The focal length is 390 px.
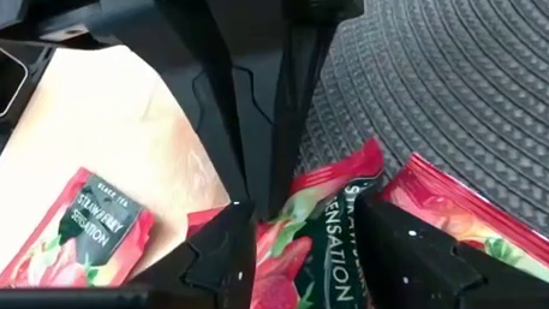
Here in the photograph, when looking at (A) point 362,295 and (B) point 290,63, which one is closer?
(A) point 362,295

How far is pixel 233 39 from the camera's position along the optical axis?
11.6 centimetres

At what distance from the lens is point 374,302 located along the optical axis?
0.10 m

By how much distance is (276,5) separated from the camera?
0.11 m

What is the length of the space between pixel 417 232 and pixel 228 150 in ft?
0.22

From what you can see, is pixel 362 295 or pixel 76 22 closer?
pixel 362 295

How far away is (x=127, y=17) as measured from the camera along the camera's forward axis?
114 millimetres

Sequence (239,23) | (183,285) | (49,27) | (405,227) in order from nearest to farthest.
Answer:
(183,285) → (405,227) → (239,23) → (49,27)

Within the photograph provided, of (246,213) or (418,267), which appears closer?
(418,267)

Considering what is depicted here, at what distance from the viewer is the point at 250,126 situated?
0.409 ft

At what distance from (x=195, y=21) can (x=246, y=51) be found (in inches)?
0.71

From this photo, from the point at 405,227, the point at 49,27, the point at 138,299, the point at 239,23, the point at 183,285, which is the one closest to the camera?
the point at 138,299

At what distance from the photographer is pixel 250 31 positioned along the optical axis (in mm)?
114

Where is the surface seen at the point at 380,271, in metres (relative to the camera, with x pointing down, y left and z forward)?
(0.027, -0.024, 0.092)

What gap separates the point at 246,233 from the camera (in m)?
0.09

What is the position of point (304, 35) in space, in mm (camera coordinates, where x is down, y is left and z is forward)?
(-38, -10, 125)

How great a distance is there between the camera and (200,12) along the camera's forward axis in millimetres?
118

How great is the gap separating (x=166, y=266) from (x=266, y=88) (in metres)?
0.07

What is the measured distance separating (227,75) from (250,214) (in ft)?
0.17

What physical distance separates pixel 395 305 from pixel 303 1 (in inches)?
3.32

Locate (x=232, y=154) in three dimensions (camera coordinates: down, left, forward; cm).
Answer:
(0.0, 1.4, 12.8)

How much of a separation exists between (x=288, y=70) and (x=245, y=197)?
45 mm

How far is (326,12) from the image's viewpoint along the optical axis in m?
0.12
